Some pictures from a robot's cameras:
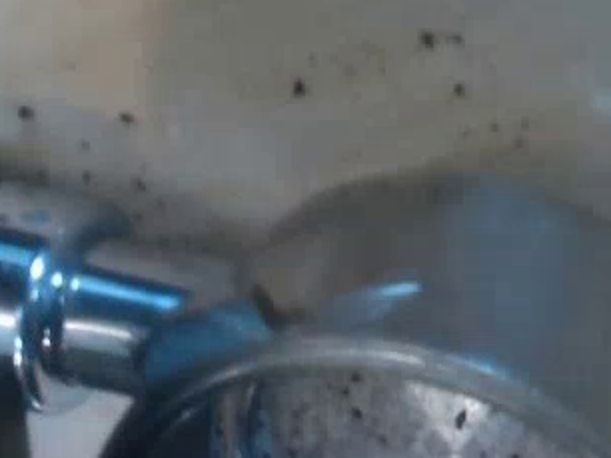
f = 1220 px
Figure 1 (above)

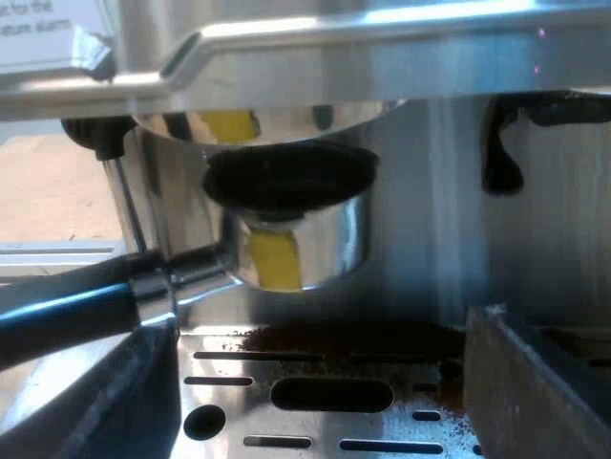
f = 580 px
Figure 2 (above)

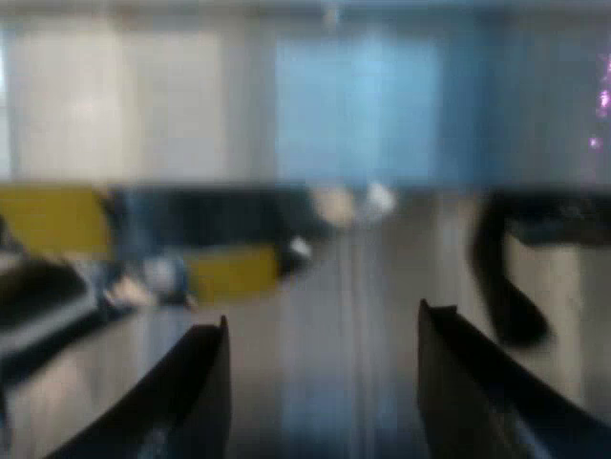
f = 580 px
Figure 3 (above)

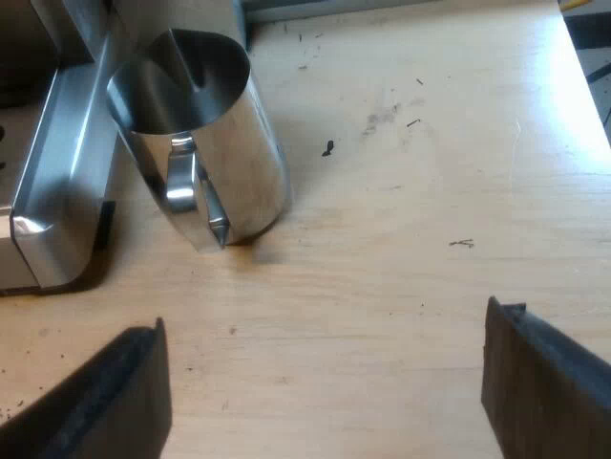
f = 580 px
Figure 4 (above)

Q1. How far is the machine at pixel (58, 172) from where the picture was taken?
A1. 30.8 centimetres

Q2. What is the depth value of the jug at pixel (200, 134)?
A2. 26.3 centimetres

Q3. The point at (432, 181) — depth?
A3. 33.9 centimetres

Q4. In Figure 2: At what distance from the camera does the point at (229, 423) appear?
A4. 26.4 centimetres

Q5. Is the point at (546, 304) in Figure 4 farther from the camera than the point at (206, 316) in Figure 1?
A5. Yes

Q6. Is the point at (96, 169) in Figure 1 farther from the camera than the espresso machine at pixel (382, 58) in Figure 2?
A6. Yes

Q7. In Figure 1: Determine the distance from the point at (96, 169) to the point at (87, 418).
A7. 4.4 centimetres

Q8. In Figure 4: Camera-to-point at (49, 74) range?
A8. 35.3 centimetres

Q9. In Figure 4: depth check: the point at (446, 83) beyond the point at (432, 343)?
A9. Yes

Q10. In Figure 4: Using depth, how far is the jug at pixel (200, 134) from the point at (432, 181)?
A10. 14.3 centimetres

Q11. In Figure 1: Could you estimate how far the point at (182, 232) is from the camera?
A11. 15.4 centimetres

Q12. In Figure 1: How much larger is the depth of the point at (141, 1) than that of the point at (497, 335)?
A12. 4.0 centimetres

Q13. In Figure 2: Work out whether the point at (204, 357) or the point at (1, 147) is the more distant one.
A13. The point at (1, 147)

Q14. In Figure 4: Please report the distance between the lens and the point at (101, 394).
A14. 8.0 centimetres

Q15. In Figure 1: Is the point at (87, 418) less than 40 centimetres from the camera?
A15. Yes

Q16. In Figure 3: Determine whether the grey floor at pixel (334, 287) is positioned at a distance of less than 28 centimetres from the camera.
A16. Yes

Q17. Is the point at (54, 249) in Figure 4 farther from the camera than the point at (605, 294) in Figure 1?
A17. Yes

